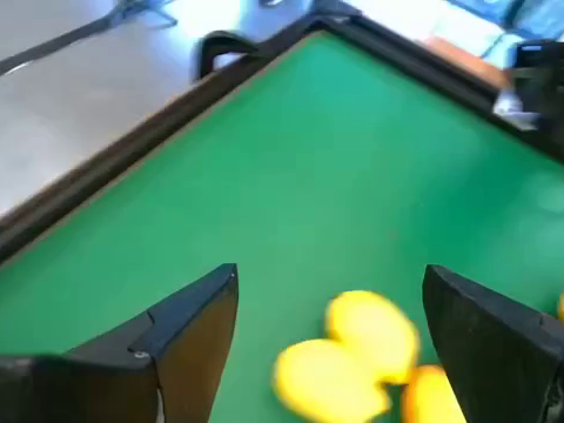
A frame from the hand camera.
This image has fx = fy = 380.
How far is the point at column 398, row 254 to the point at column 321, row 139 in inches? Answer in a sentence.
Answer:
It comes to 6.0 inches.
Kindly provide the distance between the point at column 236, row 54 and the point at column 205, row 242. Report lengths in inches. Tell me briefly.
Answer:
Somewhere around 9.5 inches.
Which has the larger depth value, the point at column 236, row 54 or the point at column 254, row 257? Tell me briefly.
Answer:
The point at column 236, row 54.
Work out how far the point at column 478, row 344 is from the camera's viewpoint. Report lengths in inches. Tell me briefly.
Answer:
Around 2.9 inches.
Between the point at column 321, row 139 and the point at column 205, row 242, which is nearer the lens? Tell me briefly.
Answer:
The point at column 205, row 242, it seems.
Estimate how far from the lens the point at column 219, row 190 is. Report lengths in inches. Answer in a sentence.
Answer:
Its depth is about 14.0 inches.
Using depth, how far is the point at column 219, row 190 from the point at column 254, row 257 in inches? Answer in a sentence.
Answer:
It's about 3.0 inches.
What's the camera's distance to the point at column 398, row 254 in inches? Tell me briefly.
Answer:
Roughly 13.7 inches from the viewpoint.
